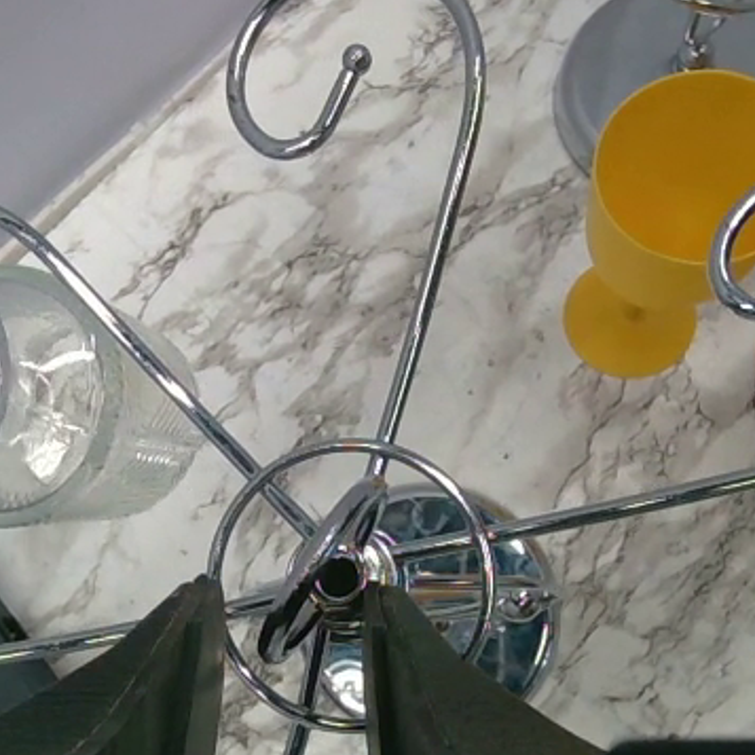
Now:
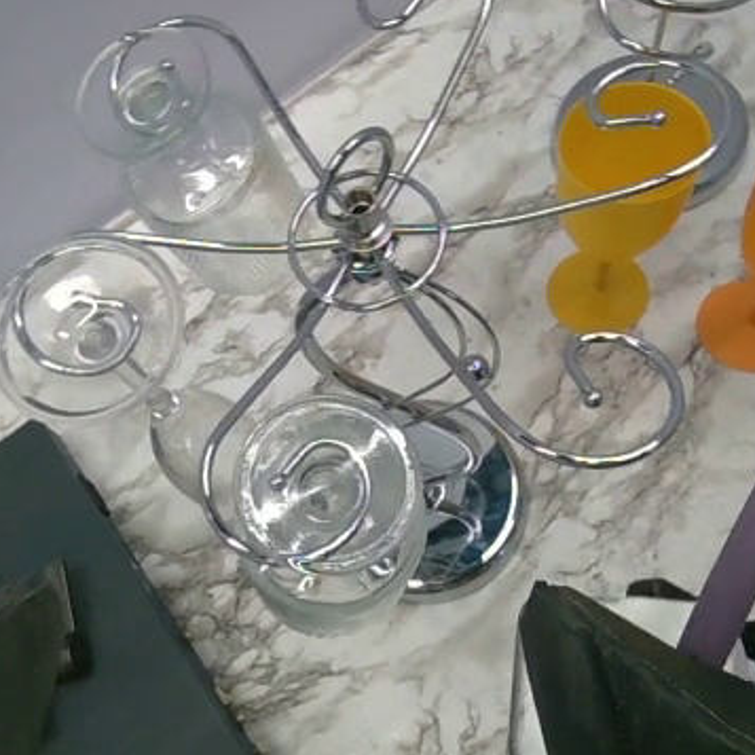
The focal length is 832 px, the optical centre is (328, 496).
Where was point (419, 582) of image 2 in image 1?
hidden
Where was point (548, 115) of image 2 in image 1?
[549, 68]
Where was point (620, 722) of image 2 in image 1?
on the gripper
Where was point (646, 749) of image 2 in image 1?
on the gripper
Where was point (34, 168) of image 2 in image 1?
out of view
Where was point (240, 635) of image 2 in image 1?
out of view
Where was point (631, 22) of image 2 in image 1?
out of view
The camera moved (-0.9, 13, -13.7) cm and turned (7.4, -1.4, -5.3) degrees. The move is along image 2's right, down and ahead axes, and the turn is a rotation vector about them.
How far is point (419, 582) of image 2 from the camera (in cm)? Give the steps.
Same point in image 1: hidden, so can't triangulate
Depth by eye ≈ 56.4 cm
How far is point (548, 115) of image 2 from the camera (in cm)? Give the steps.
Same point in image 1: (549, 68)
Lens distortion: small
With the camera's turn undone = (549, 68) rotated by (-7.4, 1.4, 5.3) degrees = (591, 215)
Shift in y = 215 - 115 = 100 px
Pixels from centre = 215 - 496 = -281 px
Depth = (focal length × move down - pixels from centre × move ahead) / shift = (832 × 13 - (-281) × (-13.7)) / 100 = (10816 - 3849.7) / 100 = 6966.3 / 100 = 69.7 cm
